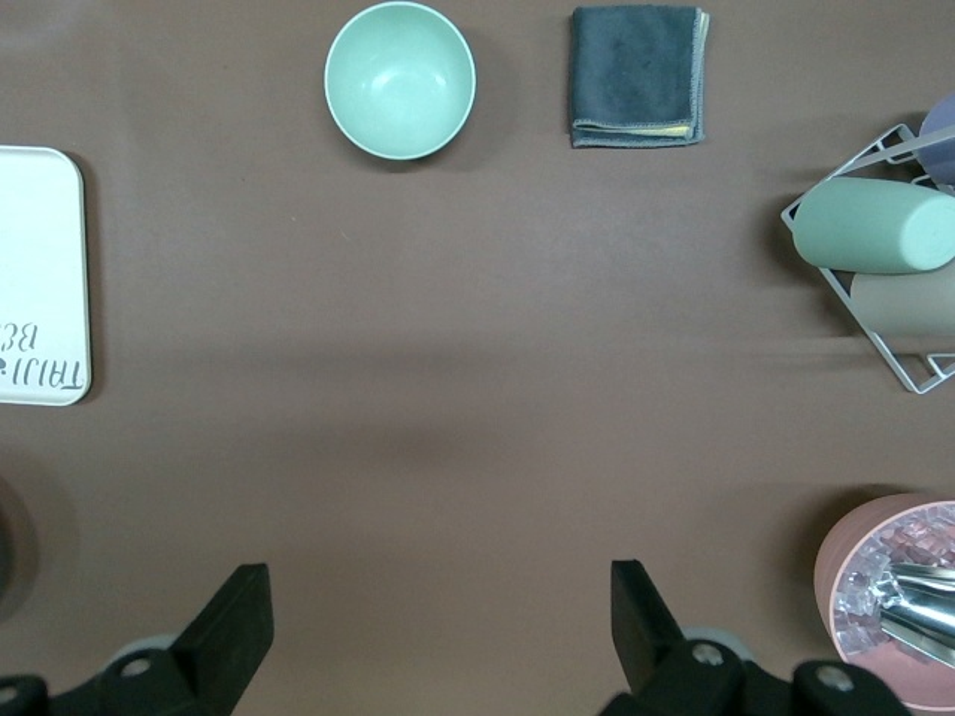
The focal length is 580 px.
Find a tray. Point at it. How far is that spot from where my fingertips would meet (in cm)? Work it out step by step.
Where the fingertips would meet: at (442, 570), depth ≈ 16.4 cm
Tray: at (45, 309), depth ≈ 60.6 cm
Ahead = object depth - fingertip depth = 60.6 - 16.4 = 44.2 cm
Right of the fingertips ≈ -45.0 cm
Down from the fingertips ≈ -11.4 cm
Total distance = sqrt(ahead^2 + right^2 + down^2) = sqrt(44.2^2 + (-45.0)^2 + (-11.4)^2) = 64.1 cm
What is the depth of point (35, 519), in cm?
64.2
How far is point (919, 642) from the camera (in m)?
0.527
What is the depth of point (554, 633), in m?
0.625
